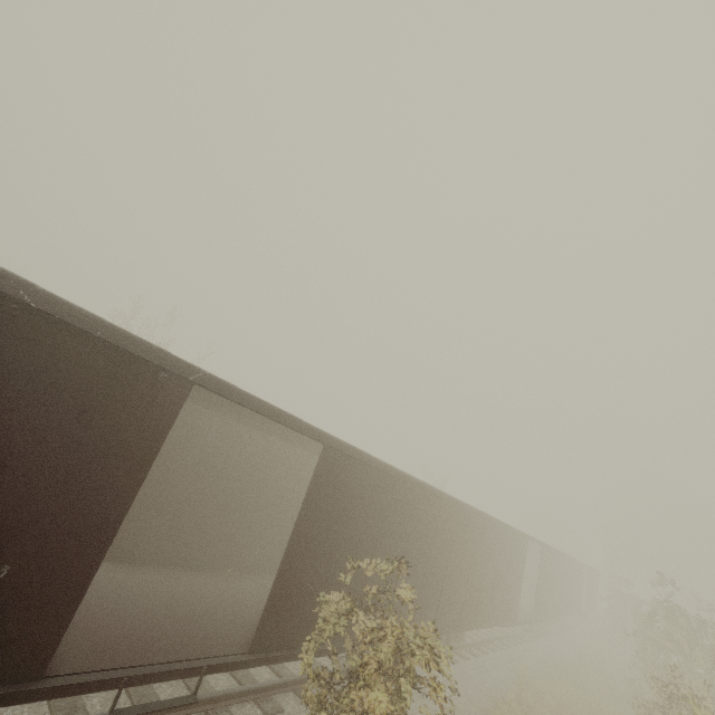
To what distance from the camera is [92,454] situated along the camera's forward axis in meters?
3.98

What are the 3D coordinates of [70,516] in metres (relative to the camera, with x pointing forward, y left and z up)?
(3.85, 3.09, -1.71)

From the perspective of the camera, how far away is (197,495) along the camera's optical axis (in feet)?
27.3

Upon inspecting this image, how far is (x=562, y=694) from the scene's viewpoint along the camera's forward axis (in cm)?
1281

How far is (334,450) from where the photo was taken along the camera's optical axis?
687cm

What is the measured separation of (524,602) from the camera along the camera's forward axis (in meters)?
22.4

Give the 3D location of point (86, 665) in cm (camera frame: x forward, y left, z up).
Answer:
(413, 313, -356)

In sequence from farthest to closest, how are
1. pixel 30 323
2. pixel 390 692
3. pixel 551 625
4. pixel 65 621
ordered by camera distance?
pixel 551 625 → pixel 390 692 → pixel 65 621 → pixel 30 323

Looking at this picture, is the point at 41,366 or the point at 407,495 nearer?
the point at 41,366

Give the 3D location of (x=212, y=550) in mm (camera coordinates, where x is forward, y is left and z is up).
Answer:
(8602, 3481, -4637)

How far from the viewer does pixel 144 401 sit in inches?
172

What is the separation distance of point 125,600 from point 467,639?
14907 millimetres

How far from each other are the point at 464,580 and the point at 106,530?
11.1 metres

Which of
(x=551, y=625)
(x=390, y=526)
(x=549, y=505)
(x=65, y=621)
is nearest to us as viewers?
(x=65, y=621)

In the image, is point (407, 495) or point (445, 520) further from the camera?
point (445, 520)

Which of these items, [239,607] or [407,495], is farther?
[407,495]

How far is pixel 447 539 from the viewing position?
416 inches

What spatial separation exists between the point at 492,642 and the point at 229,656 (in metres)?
15.3

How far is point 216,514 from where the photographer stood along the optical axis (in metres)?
8.64

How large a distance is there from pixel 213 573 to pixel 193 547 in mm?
790

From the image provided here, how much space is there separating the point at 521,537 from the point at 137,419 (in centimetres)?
1691
